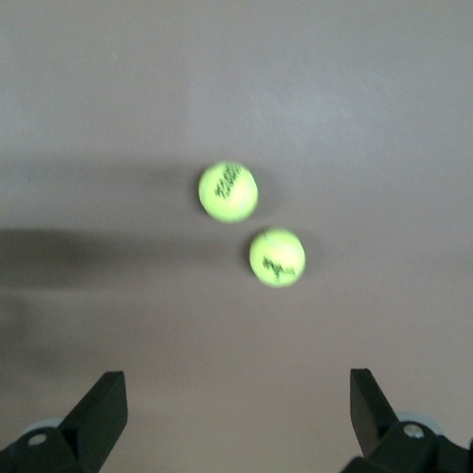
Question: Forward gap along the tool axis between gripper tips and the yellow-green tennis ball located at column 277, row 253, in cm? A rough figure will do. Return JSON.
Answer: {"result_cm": 28}

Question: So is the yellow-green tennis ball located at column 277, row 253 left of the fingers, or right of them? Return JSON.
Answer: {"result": "right"}

